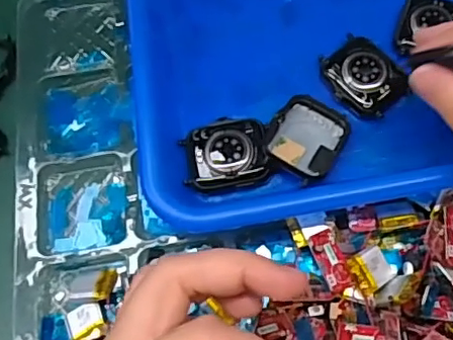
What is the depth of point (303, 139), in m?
0.291
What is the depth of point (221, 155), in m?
0.288
